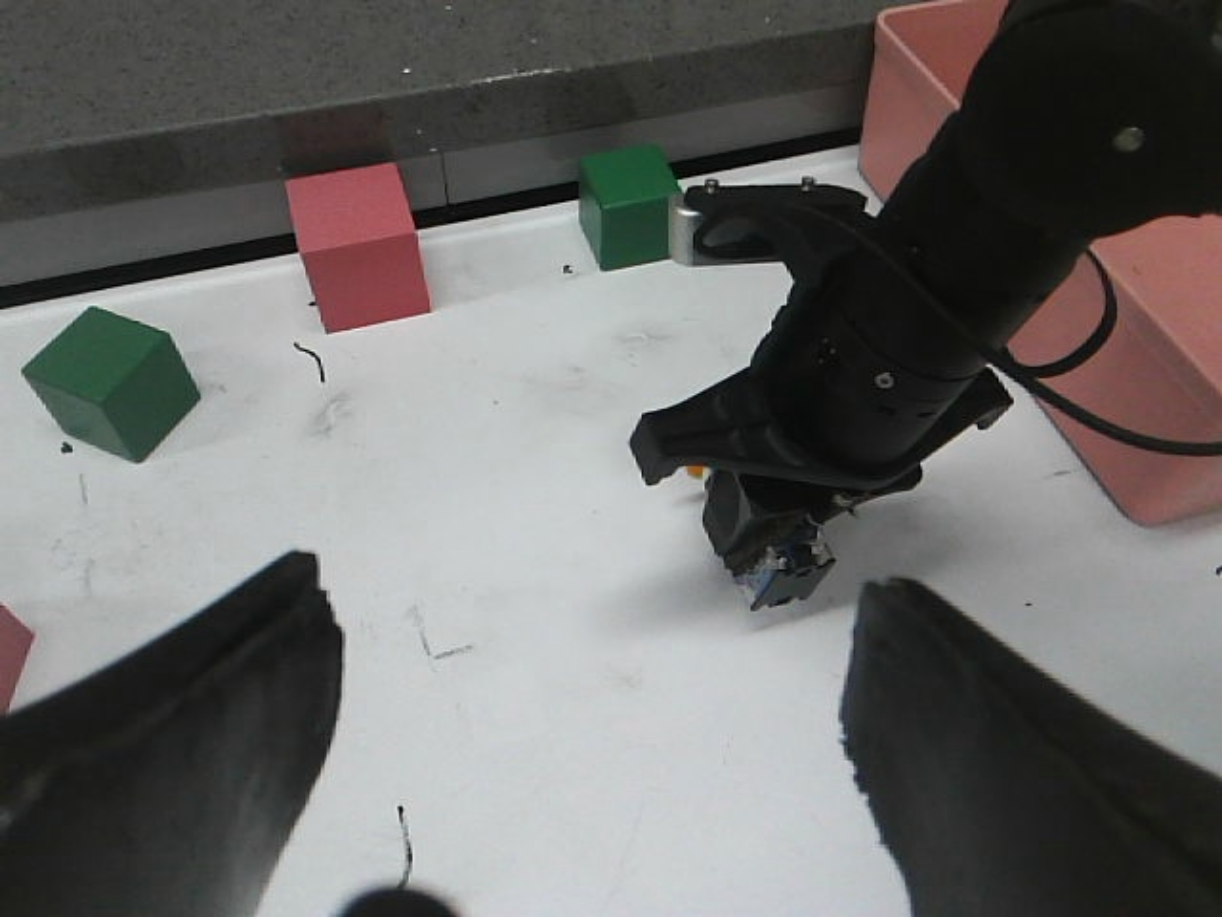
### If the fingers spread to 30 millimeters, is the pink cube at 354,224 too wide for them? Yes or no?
Yes

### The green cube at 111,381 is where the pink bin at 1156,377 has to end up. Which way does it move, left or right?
Left

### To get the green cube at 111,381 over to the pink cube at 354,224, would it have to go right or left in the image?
Right

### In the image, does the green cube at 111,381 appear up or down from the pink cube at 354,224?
Down

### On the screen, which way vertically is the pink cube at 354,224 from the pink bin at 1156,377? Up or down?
Up

